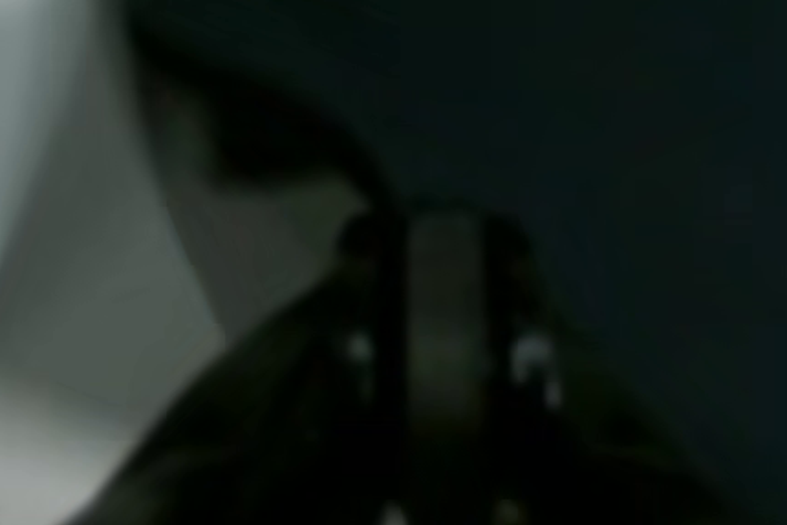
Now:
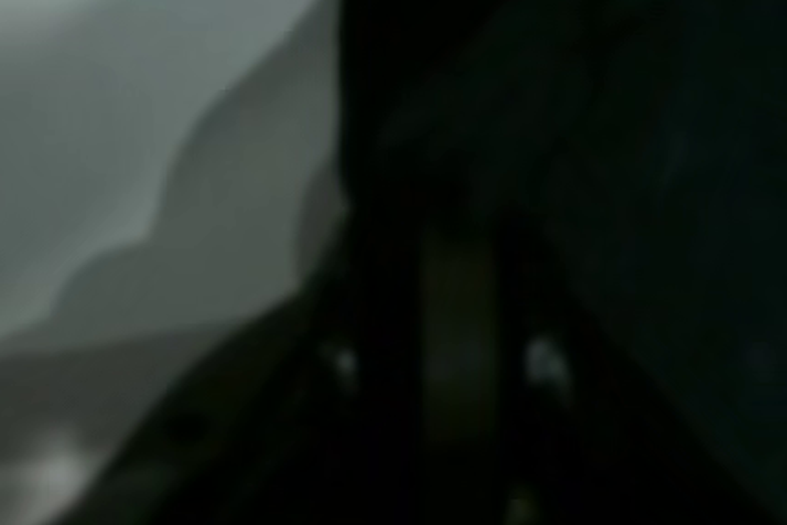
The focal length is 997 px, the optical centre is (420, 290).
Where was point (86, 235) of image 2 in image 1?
out of view
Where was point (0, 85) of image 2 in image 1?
out of view
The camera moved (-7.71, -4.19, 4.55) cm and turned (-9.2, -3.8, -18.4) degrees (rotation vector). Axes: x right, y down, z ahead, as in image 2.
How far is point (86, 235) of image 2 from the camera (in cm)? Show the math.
Match in image 1: out of view, so can't triangulate
Depth by eye ≈ 11.4 cm
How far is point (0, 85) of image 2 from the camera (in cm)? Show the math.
Match in image 1: out of view, so can't triangulate
Depth by eye ≈ 10.9 cm
